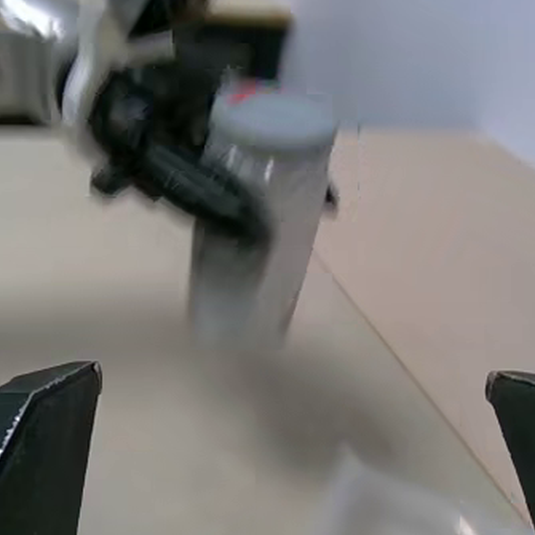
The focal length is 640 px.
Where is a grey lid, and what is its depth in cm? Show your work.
Position in the image: (267, 117)
Edges: (214, 107), (336, 130)
Size in pixels = sqrt((336 - 214)^2 + (130 - 107)^2) = 124 px
Real size ≈ 5.0 cm
Depth = focal length * real size / size in pixels = 640 * 5.0 / 124 = 25.8 cm
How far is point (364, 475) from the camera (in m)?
0.328
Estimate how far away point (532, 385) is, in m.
0.091
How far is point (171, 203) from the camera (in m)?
0.252
